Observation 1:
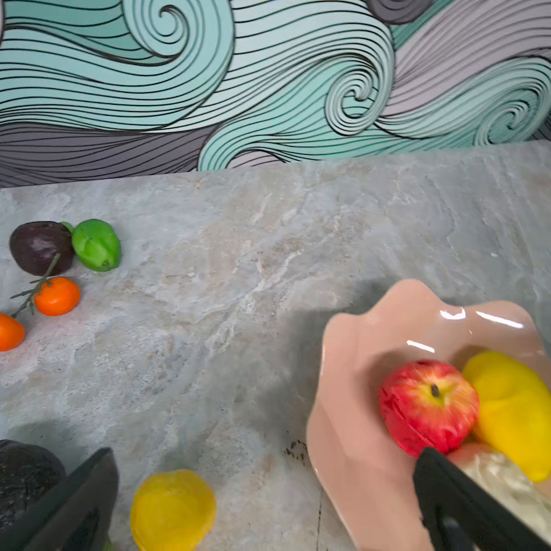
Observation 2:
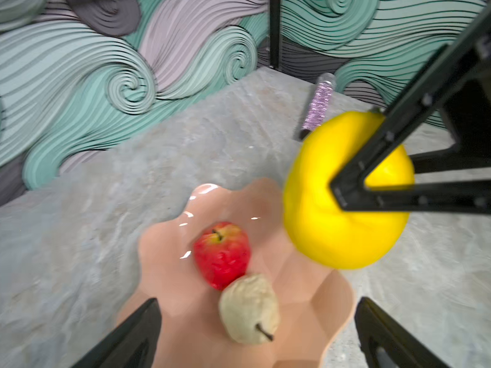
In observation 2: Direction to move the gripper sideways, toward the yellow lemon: right.
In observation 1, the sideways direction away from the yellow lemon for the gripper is right.
